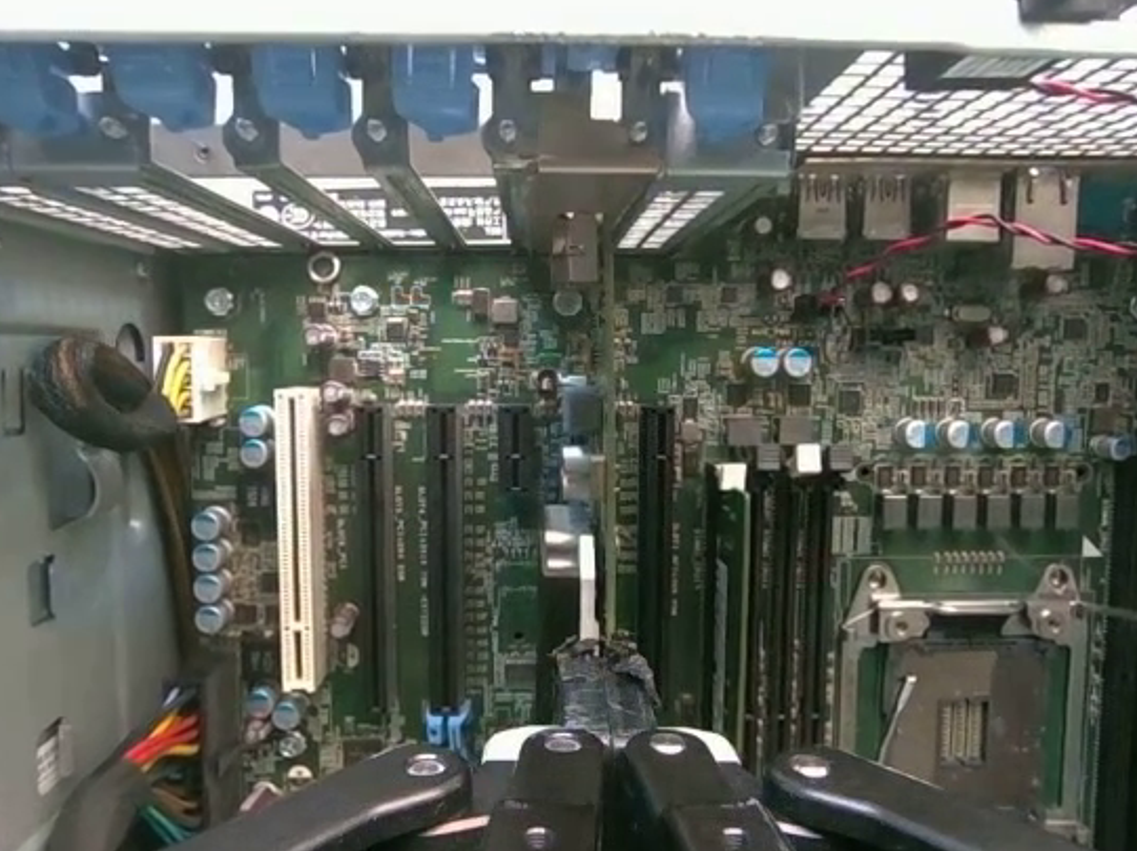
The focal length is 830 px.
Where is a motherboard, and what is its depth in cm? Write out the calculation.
Position in the image: (839, 478)
Opposite edges: (195, 468), (1111, 531)
Size in the image = sqrt((1111 - 195)^2 + (531 - 468)^2) = 918 px
True size: about 27.5 cm
Depth = focal length * true size / size in the image = 830 * 27.5 / 918 = 24.9 cm
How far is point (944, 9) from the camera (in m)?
0.09
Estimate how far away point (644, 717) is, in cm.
14.6
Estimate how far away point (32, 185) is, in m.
0.14
